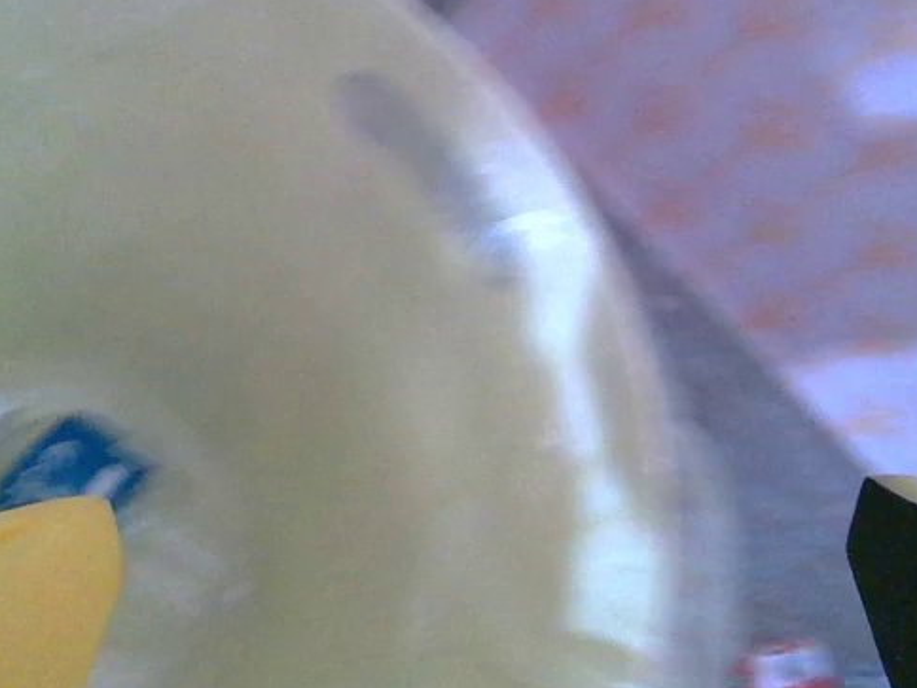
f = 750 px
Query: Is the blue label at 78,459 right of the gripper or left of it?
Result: Left.
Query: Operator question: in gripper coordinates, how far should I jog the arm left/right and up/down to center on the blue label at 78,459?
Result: 19.1 centimetres to the left / 17.6 centimetres down.
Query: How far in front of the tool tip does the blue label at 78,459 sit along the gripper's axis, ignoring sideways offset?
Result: About 19.9 centimetres.
